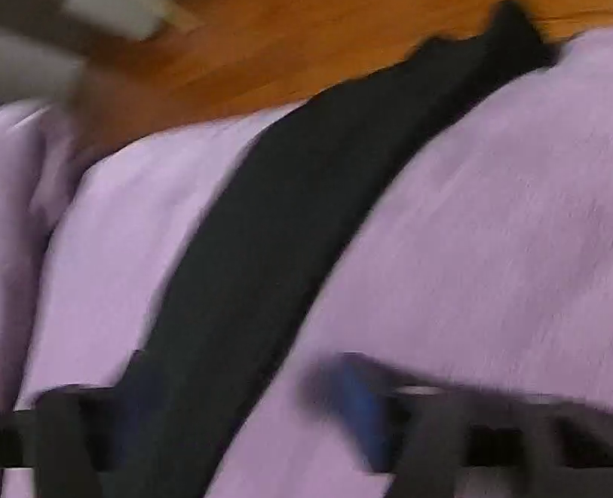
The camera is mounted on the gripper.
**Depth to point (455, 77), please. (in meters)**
From where the picture was taken, point (455, 77) is about 0.185 m away.

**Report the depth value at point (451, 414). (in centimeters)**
Point (451, 414) lies at roughly 8.9 cm from the camera.

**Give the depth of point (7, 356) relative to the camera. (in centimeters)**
Relative to the camera, point (7, 356) sits at a depth of 54.1 cm.

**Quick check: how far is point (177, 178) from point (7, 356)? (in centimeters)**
Point (7, 356) lies at a distance from point (177, 178) of about 34.7 cm.

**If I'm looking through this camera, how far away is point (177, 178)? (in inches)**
The camera is separated from point (177, 178) by 13.8 in.

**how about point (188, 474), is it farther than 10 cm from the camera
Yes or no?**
Yes

